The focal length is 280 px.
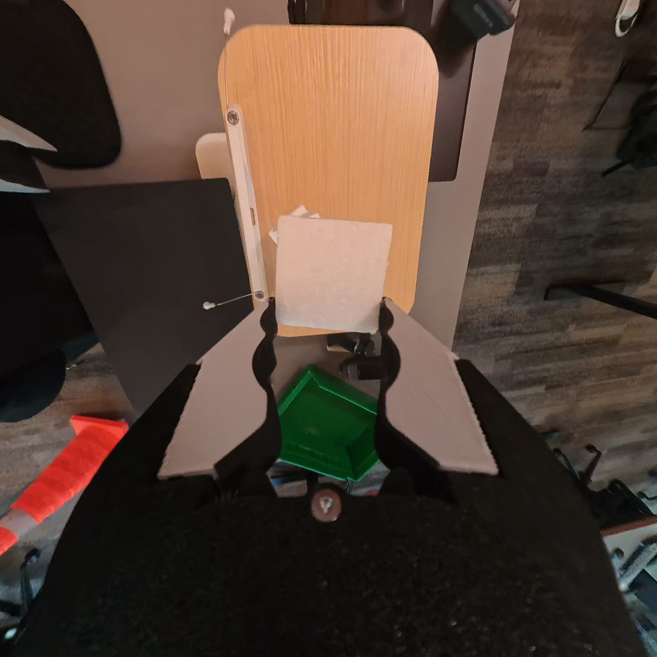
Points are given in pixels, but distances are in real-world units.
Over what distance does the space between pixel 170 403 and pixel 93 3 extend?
1.906ft

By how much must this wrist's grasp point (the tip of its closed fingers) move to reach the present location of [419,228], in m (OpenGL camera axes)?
(0.123, 0.121, -0.217)

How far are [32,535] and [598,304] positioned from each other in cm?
391.1

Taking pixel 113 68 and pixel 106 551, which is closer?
pixel 106 551

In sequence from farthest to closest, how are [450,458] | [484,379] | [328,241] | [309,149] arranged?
[309,149] → [328,241] → [484,379] → [450,458]

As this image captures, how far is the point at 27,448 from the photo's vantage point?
1.47 metres

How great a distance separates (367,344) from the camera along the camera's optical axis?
552mm

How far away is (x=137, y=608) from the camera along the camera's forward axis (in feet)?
0.13

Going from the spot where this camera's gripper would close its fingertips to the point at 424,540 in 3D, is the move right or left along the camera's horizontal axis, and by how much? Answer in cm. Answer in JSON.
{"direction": "right", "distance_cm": 1.7}

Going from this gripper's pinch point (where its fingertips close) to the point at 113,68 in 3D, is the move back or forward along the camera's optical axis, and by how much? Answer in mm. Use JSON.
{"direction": "forward", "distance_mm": 231}

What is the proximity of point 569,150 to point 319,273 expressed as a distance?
1.89 meters

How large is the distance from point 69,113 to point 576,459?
3.79m

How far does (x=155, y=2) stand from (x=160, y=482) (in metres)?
0.59

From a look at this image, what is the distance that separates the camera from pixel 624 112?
1.31 meters

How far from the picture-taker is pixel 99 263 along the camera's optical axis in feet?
1.51

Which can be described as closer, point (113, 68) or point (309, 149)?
point (309, 149)

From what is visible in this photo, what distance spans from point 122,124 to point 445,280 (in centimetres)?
64.5

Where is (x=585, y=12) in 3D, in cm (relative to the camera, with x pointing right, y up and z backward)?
(103.7, 127.4, -111.2)

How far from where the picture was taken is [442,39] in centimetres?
44.1

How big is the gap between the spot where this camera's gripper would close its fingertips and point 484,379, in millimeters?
88

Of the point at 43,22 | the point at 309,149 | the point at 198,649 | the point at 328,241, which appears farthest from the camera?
the point at 43,22

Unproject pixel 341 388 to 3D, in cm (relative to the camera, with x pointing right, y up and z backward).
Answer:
(2.9, -13.6, -62.5)

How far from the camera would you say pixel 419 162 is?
335 mm

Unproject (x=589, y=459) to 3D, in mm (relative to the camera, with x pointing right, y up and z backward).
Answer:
(2483, -1251, -2627)

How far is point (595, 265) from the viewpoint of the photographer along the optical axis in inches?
65.65

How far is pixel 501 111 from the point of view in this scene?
1.21 m

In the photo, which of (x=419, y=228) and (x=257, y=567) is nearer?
(x=257, y=567)
